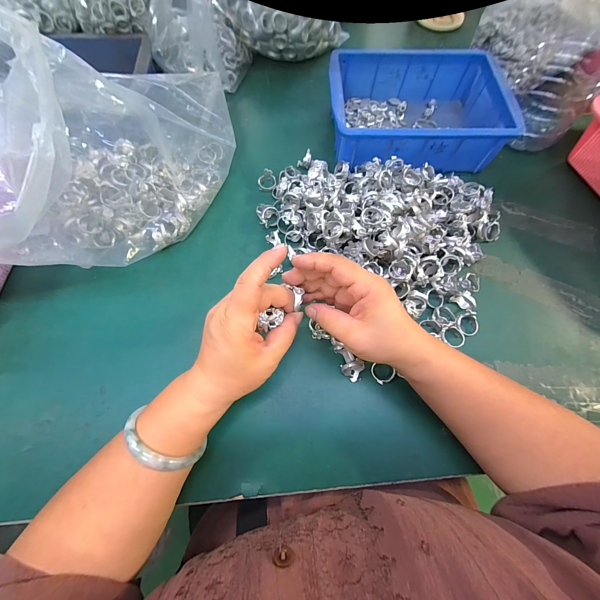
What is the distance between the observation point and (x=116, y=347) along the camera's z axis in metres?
0.309

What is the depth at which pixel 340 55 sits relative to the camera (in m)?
0.399

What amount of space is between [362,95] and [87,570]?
0.638 m

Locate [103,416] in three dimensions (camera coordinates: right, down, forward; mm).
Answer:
(-202, 120, 279)

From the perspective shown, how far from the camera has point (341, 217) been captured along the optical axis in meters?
0.317

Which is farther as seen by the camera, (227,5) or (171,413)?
(227,5)

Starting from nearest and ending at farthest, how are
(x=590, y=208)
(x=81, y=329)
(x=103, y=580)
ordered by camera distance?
(x=103, y=580)
(x=81, y=329)
(x=590, y=208)

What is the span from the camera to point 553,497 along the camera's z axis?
0.204 m

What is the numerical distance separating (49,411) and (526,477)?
0.441 meters

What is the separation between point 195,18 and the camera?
365mm

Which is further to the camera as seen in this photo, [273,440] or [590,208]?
[590,208]

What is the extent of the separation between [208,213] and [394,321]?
288 mm

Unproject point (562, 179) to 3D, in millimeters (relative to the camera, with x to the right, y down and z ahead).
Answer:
(396, -181, 410)

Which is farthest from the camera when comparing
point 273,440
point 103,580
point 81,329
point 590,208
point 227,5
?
point 227,5

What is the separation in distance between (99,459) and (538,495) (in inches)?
13.58

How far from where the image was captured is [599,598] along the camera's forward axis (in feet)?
0.478

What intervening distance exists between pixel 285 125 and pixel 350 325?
37.5 cm

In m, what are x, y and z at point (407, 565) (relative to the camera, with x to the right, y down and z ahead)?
(0.065, 0.160, 0.164)

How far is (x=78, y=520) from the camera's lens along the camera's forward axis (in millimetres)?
192

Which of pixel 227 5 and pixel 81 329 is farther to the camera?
pixel 227 5

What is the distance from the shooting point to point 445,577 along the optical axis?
0.154 metres

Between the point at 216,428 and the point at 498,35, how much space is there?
0.652 metres

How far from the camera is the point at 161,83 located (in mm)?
346
